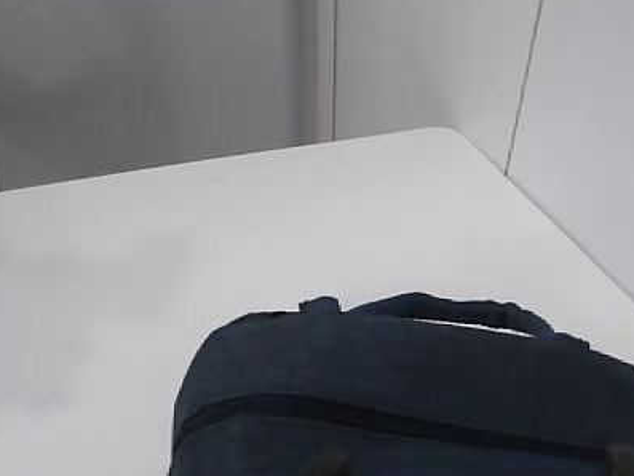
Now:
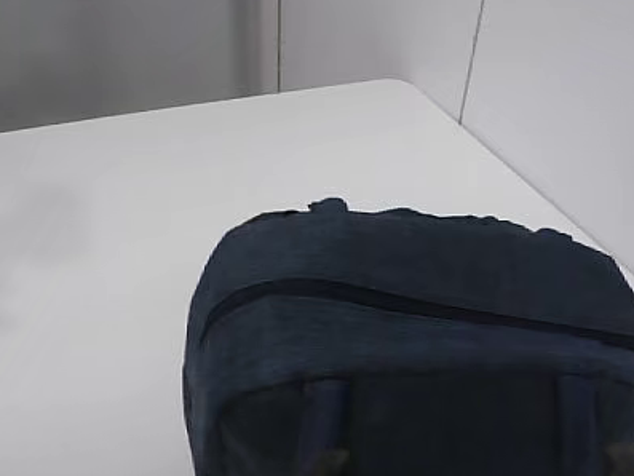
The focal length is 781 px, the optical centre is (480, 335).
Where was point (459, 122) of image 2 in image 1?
[505, 173]
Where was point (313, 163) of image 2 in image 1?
[350, 220]
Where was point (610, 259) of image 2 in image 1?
out of view
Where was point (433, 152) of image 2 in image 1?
[475, 207]
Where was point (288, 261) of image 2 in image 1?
[268, 372]
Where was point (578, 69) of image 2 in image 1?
[626, 128]
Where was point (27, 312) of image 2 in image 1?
[42, 381]
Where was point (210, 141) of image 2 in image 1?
[247, 196]
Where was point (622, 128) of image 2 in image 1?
out of view
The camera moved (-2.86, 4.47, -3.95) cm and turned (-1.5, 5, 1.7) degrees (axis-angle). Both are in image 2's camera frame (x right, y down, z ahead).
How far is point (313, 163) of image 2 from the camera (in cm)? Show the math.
Match in image 1: (350, 220)
Lens distortion: small
With the camera's turn undone = (350, 220) rotated by (1.5, -5, -1.7) degrees = (274, 202)
Parallax in x = 274 - 313 = -39 px
Pixels from centre = 274 - 480 = -206 px
Depth = (focal length · move right - pixels from centre · move ahead) / parallax = (781 · (-2.86) - (-206) · (-3.95)) / (-39) = (-2233.66 - 813.7) / (-39) = -3047.36 / (-39) = 78.1 cm
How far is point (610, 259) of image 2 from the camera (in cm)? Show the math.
Match in image 1: out of view, so can't triangulate
Depth ≈ 41.3 cm
